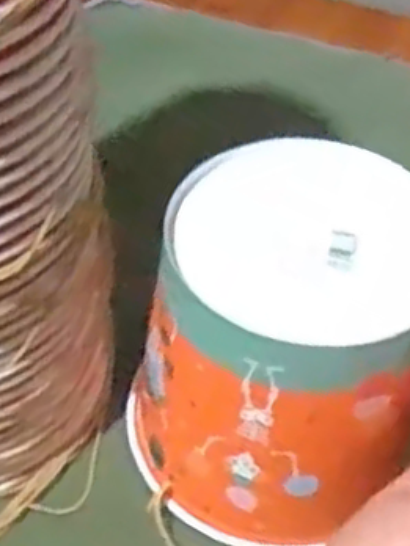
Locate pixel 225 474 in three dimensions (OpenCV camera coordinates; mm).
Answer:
(10, 91, 447)

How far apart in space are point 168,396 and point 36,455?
8.8 centimetres

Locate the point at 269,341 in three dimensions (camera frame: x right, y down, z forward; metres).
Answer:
(0.026, 0.027, 0.394)

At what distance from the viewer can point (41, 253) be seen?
0.41 meters

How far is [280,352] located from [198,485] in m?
0.10

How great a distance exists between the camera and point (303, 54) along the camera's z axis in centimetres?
82.2

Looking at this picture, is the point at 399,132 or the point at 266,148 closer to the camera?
the point at 266,148

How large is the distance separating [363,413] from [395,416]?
0.074ft

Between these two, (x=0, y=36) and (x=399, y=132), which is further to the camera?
(x=399, y=132)

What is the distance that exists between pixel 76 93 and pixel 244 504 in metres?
0.20

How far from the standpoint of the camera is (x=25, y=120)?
37.4 cm

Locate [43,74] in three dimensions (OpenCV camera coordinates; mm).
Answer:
(-62, -77, 371)

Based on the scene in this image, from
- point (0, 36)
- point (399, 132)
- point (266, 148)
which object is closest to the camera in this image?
point (0, 36)

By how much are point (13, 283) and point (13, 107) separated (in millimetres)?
79

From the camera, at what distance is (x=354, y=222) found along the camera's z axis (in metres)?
0.45

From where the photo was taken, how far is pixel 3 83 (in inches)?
14.05

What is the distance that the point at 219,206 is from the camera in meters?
0.45

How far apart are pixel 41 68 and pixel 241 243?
121 mm

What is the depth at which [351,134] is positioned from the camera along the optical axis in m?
0.83

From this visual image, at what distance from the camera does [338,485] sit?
448 millimetres

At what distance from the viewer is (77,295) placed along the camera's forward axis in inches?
18.10

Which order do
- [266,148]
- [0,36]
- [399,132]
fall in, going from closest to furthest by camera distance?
[0,36] < [266,148] < [399,132]
